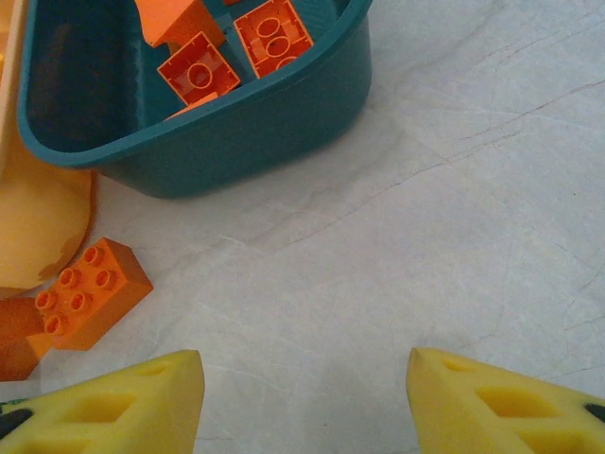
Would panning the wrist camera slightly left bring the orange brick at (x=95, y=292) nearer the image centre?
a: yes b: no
a

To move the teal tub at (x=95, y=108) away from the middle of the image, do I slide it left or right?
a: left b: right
a

